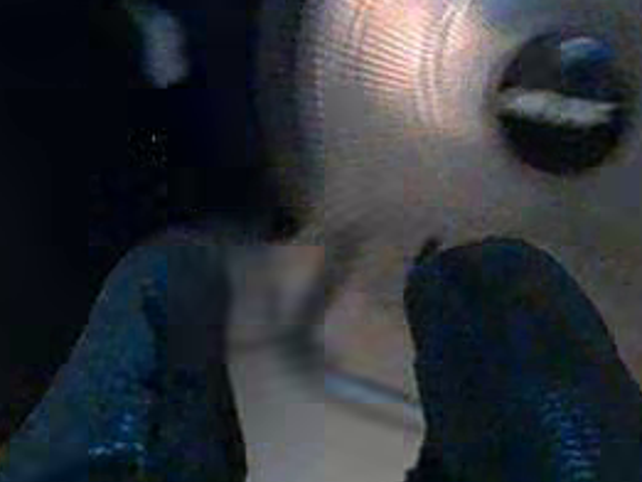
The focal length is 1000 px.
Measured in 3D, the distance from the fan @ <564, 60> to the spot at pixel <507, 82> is 4.1cm.
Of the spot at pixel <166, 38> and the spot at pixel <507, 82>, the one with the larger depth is the spot at pixel <166, 38>.
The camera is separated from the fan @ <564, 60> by 64.1cm.
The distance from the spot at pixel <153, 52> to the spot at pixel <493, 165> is 28.1cm.
